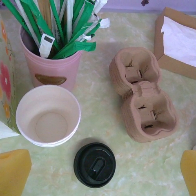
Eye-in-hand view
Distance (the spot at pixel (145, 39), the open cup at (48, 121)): 41 centimetres
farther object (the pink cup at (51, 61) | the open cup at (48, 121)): the open cup
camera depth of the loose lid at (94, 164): 32 centimetres
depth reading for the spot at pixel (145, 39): 53 centimetres
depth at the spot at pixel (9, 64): 33 centimetres
